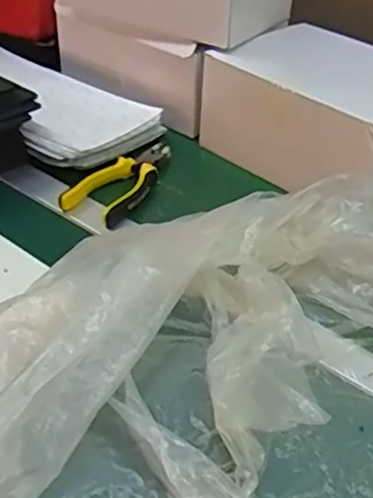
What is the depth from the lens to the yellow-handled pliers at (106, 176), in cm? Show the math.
Edges: (63, 211), (164, 143)
Actual size across the line of sight ≈ 13.3 cm
Size in the image = √((164 − 63)² + (211 − 143)²) = 122 px
Focal length ≈ 640 px
Distance from the camera = focal length × actual size ÷ size in the image = 640 × 13.3 ÷ 122 = 69.8 cm
